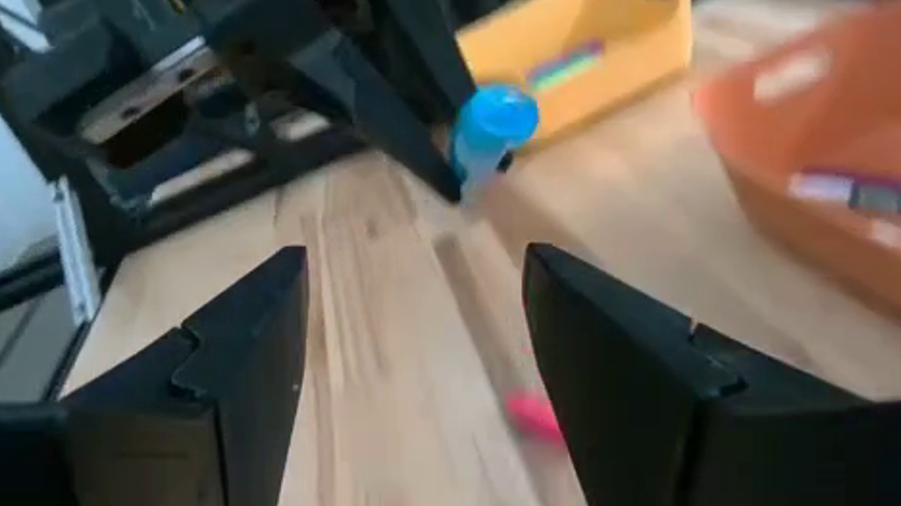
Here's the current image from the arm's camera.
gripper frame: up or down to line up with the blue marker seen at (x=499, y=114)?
up
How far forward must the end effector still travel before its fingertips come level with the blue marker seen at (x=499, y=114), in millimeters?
about 27 millimeters
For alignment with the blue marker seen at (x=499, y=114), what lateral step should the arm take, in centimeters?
right by 1.7 centimeters
